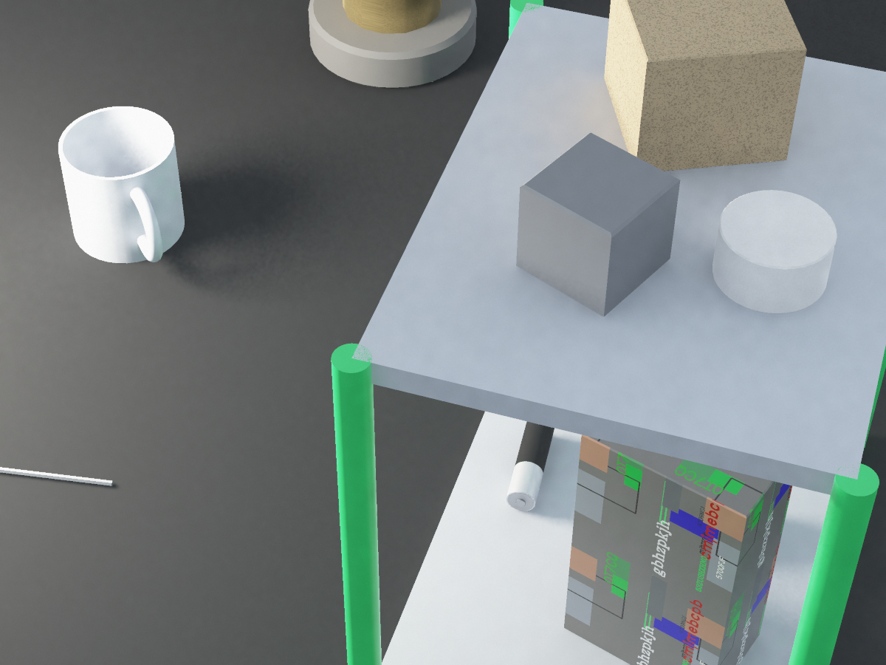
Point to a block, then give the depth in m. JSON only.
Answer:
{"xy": [596, 223], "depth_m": 0.820}

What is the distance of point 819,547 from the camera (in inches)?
32.16

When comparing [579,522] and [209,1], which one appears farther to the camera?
[209,1]

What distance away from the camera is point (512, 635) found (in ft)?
3.50

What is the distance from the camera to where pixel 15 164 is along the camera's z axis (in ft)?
4.52

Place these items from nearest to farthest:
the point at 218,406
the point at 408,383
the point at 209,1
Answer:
the point at 408,383
the point at 218,406
the point at 209,1

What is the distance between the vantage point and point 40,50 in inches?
58.12

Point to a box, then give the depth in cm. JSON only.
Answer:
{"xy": [670, 556], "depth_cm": 96.5}

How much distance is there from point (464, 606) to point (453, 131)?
1.497 feet

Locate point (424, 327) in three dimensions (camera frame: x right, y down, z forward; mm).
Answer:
(-9, -2, 847)

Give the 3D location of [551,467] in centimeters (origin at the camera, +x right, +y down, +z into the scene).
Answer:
(6.9, 8.5, 115.5)

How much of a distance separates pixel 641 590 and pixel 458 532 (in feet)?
0.51

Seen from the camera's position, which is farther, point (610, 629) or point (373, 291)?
point (373, 291)

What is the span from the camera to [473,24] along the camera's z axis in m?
1.46

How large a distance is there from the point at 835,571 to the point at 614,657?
26.3 cm

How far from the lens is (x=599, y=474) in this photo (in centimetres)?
95.8

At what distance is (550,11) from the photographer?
102.1 cm

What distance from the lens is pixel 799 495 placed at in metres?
1.14

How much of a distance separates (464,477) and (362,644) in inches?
7.66
